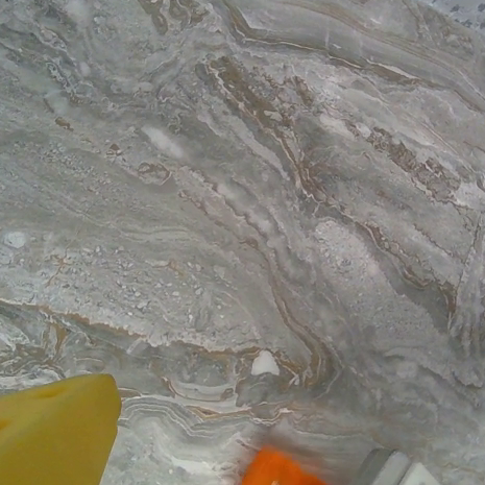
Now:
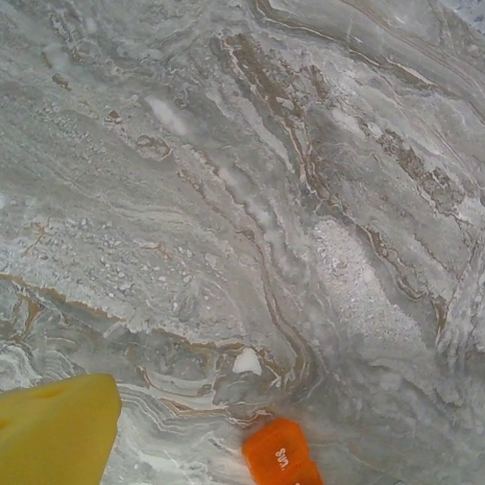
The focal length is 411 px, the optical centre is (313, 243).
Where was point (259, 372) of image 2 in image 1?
[277, 373]
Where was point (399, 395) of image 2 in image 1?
[418, 382]
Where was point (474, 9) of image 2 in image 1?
[448, 0]
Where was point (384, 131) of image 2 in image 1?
[372, 130]
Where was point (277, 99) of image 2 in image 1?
[265, 113]
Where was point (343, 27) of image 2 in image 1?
[321, 36]
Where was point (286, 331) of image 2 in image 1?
[298, 330]
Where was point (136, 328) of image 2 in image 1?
[156, 342]
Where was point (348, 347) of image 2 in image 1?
[361, 340]
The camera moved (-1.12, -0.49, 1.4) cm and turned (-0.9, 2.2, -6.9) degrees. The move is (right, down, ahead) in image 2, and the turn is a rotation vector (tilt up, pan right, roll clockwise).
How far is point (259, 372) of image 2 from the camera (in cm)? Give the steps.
In image 1: (277, 373)
Lens distortion: small
With the camera's turn undone = (277, 373) rotated by (0.9, -2.2, 6.9) degrees = (246, 360)
Parallax in x = 246 - 259 = -13 px
Pixels from centre = 246 - 313 = -67 px
Depth = (focal length * move right - pixels from centre * move ahead) / parallax = (411 * (-1.12) - (-67) * 1.4) / (-13) = (-460.32 - (-93.8)) / (-13) = -366.52 / (-13) = 28.2 cm
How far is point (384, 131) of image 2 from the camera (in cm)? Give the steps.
In image 1: (372, 130)
Lens distortion: small
With the camera's turn undone = (372, 130) rotated by (0.9, -2.2, 6.9) degrees = (370, 131)
Parallax in x = 370 - 384 = -14 px
Pixels from centre = 370 - 313 = 57 px
Depth = (focal length * move right - pixels from centre * move ahead) / parallax = (411 * (-1.12) - 57 * 1.4) / (-14) = (-460.32 - 79.8) / (-14) = -540.12 / (-14) = 38.6 cm
